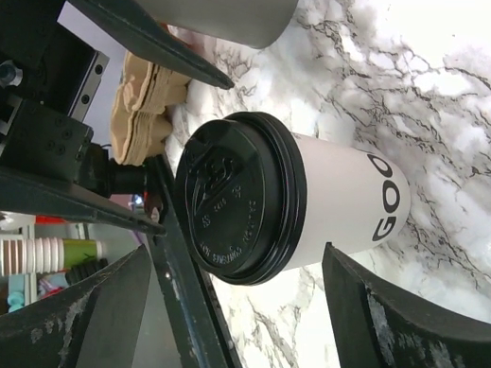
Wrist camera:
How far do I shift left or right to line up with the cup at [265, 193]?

That's 0.5 inches right.

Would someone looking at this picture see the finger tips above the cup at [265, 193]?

Nope.

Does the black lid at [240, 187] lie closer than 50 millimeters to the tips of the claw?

yep

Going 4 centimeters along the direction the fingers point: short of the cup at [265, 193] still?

nope

